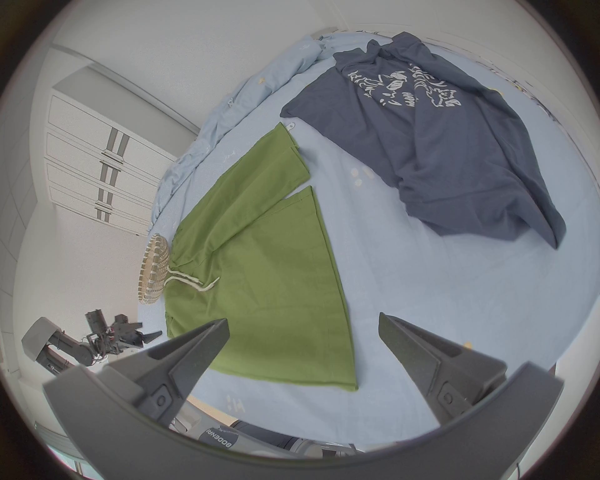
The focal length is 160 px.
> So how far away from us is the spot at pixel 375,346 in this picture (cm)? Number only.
13.8
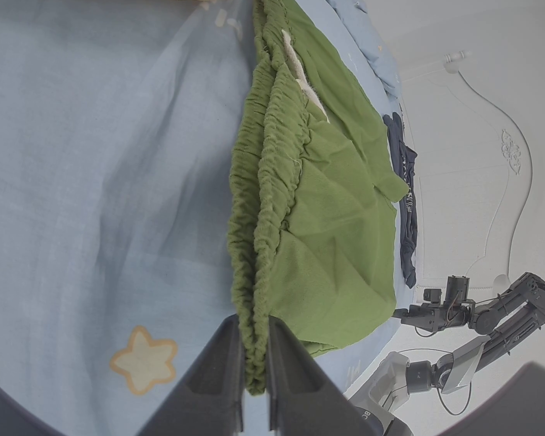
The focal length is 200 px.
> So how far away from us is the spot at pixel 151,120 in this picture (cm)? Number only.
8.6
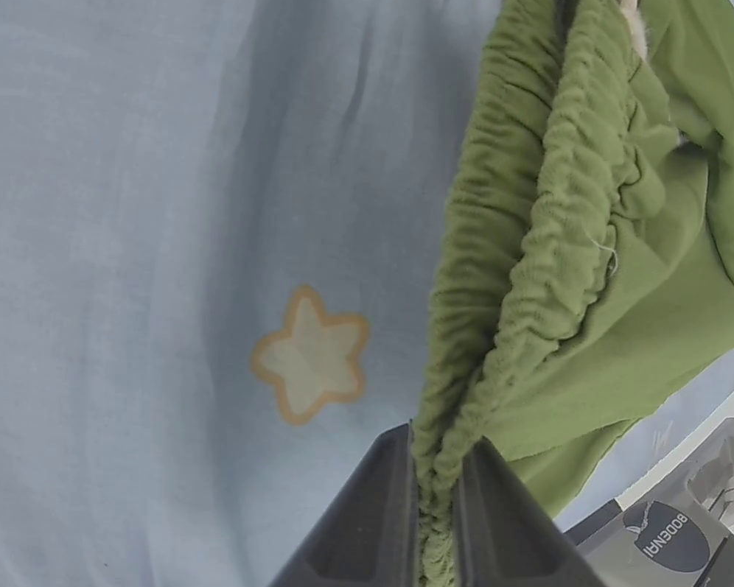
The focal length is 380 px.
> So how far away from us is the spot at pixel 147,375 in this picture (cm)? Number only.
8.9
